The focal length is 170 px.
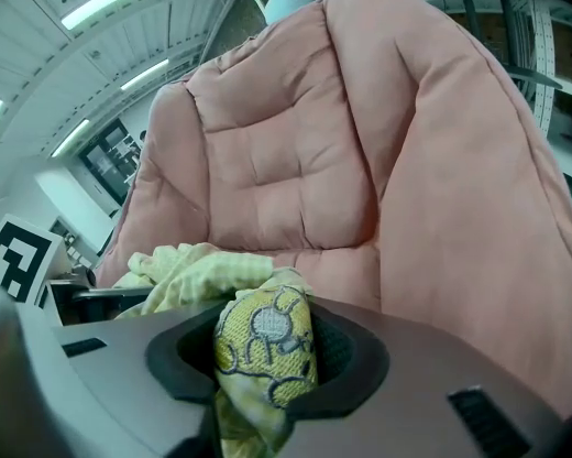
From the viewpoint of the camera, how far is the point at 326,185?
25.8cm

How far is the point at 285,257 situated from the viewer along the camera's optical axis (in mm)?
325

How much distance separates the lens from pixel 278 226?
317mm

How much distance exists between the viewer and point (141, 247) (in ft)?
0.836

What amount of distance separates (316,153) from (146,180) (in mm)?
371

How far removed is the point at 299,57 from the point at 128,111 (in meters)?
5.235

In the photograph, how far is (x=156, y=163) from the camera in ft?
0.997

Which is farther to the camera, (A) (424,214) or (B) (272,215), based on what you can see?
(B) (272,215)

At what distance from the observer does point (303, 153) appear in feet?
0.891

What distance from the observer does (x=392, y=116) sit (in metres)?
0.152

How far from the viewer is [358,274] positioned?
0.738 feet

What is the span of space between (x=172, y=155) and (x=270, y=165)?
0.783ft

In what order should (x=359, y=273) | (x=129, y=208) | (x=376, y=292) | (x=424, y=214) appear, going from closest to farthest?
(x=424, y=214) → (x=376, y=292) → (x=359, y=273) → (x=129, y=208)

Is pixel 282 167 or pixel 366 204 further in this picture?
pixel 282 167

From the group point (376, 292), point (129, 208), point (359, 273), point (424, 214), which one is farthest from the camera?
point (129, 208)

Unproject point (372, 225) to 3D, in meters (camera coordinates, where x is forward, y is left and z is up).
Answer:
(0.238, -0.129, 0.004)

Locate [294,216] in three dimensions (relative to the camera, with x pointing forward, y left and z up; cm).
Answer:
(30.2, -1.5, 2.3)

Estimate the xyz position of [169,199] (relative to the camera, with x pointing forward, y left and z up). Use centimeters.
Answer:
(31.6, 25.7, 6.1)

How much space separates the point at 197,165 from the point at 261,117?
18.7cm

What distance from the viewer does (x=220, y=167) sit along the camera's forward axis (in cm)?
34.1

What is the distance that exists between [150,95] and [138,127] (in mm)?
926

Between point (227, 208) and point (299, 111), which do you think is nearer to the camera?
point (299, 111)

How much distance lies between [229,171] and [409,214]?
0.332m
